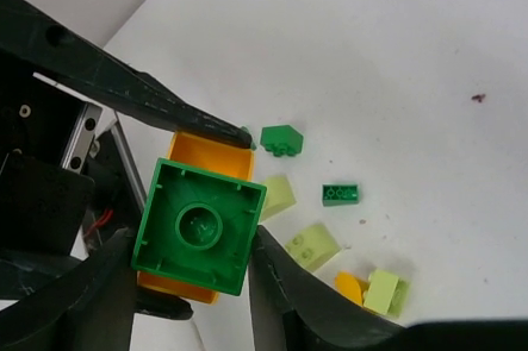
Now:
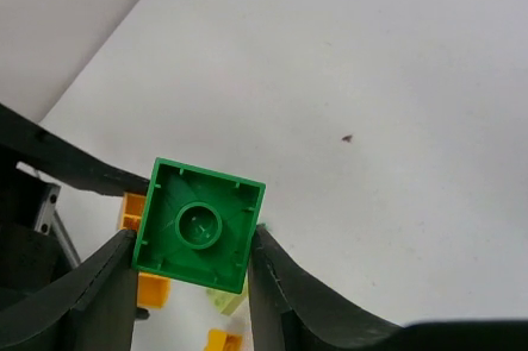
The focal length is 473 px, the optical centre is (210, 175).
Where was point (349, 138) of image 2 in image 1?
[481, 98]
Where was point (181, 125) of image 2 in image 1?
[270, 55]
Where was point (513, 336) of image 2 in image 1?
on the gripper
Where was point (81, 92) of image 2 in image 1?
[160, 4]
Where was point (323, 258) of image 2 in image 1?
[424, 238]
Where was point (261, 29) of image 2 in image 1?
out of view
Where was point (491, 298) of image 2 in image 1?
out of view
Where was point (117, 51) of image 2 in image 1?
out of view
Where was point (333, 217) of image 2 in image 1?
[444, 191]
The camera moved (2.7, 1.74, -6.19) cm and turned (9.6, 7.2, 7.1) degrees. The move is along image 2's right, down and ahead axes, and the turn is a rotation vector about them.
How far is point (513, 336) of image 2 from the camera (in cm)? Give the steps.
In image 1: it moves with the camera, so can't triangulate
Depth ≈ 3.4 cm
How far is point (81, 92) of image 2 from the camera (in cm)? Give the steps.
In image 1: (160, 4)
Lens distortion: small
With the camera's turn undone = (160, 4) rotated by (-9.6, -7.2, -7.1) degrees = (87, 97)
Shift in x = 87 − 81 = 6 px, too small to triangulate
Depth ≈ 81.1 cm
